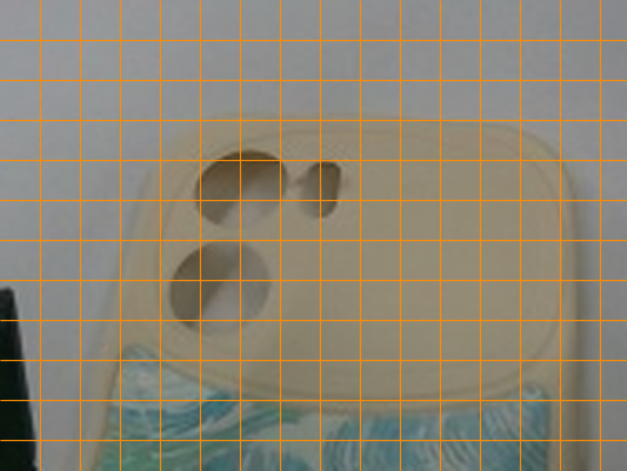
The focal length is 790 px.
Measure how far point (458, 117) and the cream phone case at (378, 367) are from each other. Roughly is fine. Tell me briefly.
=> Straight-line distance, point (458, 117) to the cream phone case at (378, 367): 0.06m.
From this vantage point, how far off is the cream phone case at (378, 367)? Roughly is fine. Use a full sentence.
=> The cream phone case at (378, 367) has a depth from the camera of 0.13m.
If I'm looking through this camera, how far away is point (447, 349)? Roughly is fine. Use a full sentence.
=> Seen from the camera, point (447, 349) lies at a depth of 0.13m.
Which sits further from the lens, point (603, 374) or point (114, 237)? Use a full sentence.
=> As for point (114, 237) and point (603, 374), the farther away is point (114, 237).
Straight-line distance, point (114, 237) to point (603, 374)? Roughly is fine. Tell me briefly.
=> Straight-line distance, point (114, 237) to point (603, 374): 0.10m.
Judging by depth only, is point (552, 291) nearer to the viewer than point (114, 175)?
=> Yep
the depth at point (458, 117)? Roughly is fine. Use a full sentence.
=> In this image, the depth of point (458, 117) is roughly 0.17m.
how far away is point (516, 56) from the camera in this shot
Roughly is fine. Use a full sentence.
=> Looking through the camera, point (516, 56) is about 0.18m away.
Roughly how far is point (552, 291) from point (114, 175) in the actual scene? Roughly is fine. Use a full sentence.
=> The segment joining point (552, 291) and point (114, 175) has a length of 0.10m.
